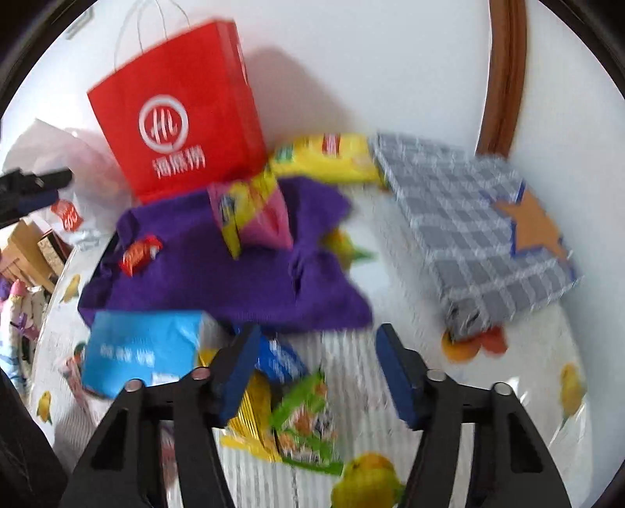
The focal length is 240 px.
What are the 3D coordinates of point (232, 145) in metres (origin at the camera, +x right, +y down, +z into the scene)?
(-0.111, -0.158, 0.272)

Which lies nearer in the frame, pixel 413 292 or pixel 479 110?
pixel 413 292

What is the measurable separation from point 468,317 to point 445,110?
0.40 metres

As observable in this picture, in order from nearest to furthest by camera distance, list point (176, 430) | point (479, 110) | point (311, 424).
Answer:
point (176, 430) → point (311, 424) → point (479, 110)

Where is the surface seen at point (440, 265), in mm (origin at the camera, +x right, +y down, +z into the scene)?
(119, 0, 211)

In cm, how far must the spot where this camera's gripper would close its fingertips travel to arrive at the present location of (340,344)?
8.8

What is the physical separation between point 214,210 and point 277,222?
8.6cm

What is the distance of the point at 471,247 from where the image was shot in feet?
0.76

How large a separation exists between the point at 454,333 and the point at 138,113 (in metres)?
0.45

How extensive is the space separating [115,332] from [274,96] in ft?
1.32

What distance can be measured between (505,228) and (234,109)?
0.38 metres

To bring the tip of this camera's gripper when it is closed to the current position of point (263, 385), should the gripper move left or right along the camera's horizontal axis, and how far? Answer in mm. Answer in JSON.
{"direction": "left", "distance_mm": 39}

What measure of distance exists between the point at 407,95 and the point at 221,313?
0.45 m

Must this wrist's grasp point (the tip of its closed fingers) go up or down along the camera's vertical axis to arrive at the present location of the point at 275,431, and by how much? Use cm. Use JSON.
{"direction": "down", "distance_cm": 7.3}

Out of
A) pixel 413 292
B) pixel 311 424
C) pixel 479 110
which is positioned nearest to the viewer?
pixel 311 424

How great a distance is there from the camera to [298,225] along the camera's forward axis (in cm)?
27.5

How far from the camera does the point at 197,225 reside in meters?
0.32

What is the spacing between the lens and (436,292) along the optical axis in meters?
0.23

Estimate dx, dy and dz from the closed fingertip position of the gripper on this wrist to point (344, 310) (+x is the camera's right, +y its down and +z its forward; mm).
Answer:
(24, 3, 83)

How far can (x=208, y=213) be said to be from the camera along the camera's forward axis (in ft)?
1.08

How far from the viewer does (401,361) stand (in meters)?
0.08

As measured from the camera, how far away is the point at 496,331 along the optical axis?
190mm

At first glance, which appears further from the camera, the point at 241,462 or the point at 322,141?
the point at 322,141

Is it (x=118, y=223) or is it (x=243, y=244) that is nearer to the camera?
(x=243, y=244)

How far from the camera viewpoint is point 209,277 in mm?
260

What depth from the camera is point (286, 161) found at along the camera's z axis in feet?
1.07

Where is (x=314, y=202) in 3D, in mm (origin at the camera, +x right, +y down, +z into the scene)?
(-3, -78, 286)
